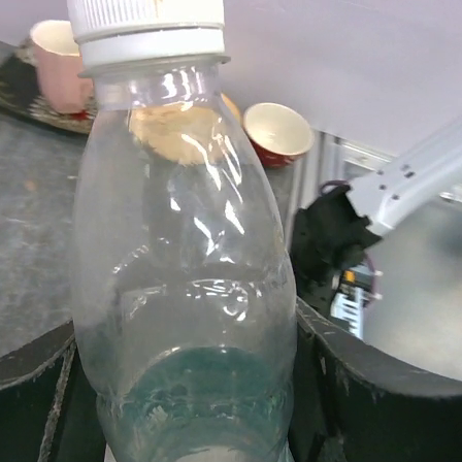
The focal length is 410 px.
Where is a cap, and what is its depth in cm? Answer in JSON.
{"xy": [117, 30], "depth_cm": 7.3}
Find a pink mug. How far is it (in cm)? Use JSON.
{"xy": [66, 91], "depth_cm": 58.8}
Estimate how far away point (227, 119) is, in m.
0.088
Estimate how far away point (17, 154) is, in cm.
58.1
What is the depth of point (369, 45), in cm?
62.2
